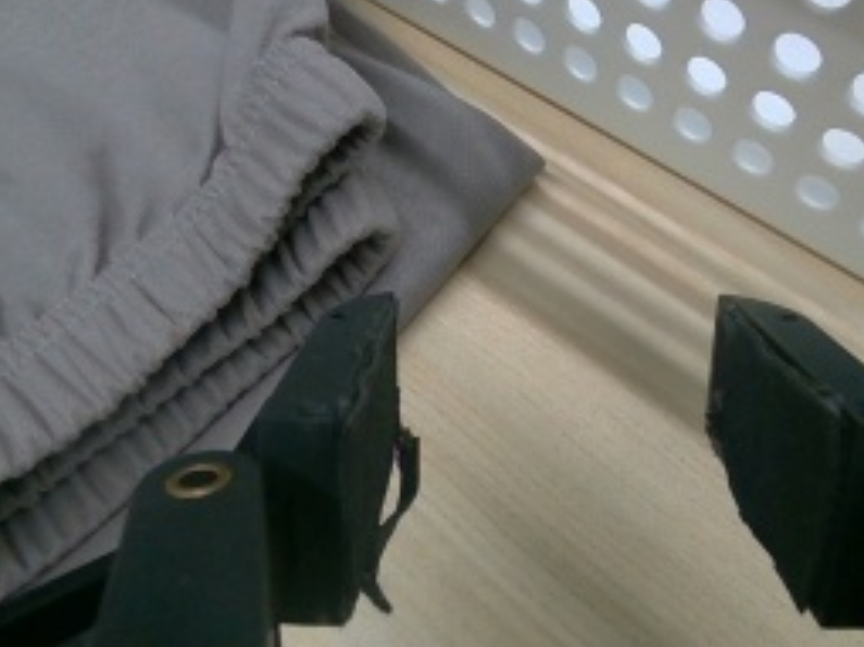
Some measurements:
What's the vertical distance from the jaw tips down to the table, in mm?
50
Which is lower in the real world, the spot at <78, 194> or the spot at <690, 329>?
spot at <690, 329>
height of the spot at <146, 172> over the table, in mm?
20
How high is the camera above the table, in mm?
154
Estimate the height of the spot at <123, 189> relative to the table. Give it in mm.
21
